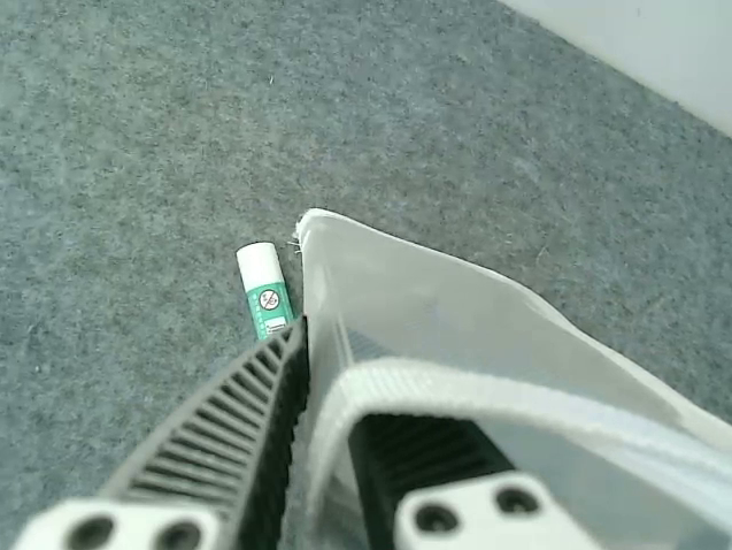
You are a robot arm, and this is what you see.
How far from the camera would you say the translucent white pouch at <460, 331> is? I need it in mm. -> approximately 300 mm
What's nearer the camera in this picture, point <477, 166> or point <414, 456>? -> point <414, 456>
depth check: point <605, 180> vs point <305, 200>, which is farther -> point <605, 180>
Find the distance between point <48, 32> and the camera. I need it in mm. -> approximately 320 mm
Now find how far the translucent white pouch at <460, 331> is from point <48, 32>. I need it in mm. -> approximately 310 mm
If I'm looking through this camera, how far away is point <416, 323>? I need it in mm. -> approximately 297 mm
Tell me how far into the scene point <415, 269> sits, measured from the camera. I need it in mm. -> approximately 319 mm
